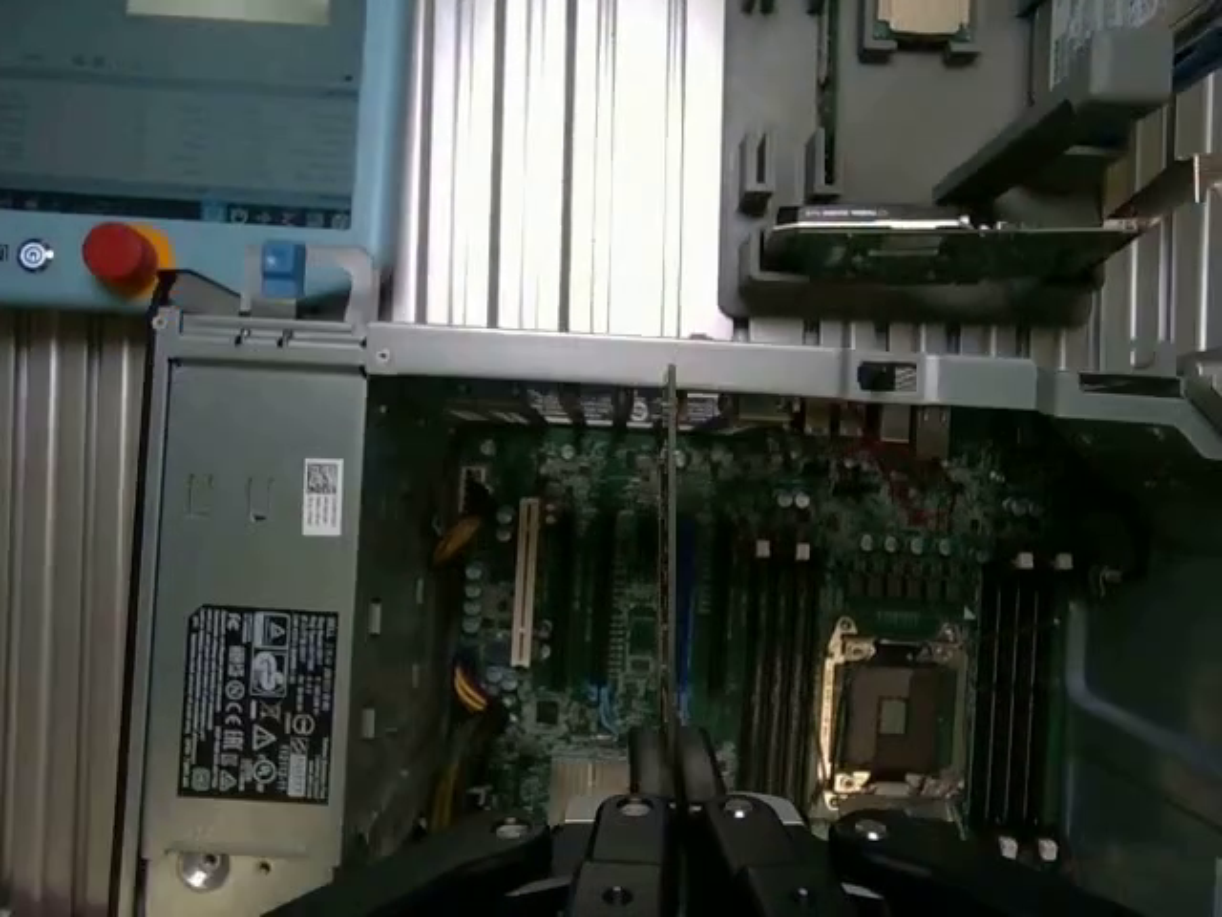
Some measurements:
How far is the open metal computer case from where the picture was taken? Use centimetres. 24.8 cm.
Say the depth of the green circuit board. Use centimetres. 39.8 cm.
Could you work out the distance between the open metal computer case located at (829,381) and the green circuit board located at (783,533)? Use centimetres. 16.4 cm.
